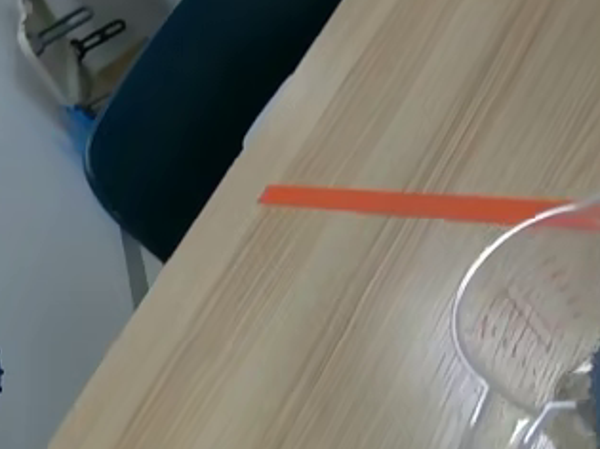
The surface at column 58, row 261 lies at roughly 1.59 meters from the camera.
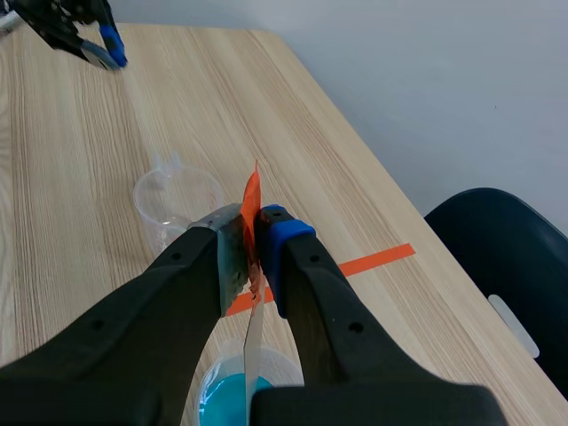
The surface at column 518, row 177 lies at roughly 1.05 meters from the camera.
